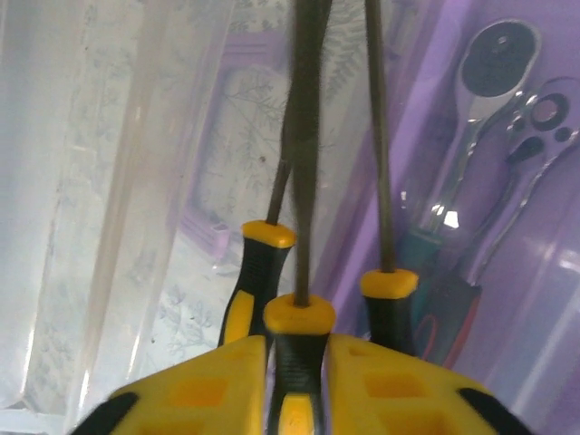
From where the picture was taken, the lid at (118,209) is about 27.1cm away.
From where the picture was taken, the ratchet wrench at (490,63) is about 14.0cm away.
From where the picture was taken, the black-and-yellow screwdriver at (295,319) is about 8.3cm away.
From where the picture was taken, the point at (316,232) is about 19.4cm away.
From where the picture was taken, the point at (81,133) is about 28.8cm away.
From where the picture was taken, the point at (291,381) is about 8.3cm away.
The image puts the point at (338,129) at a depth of 18.4cm.
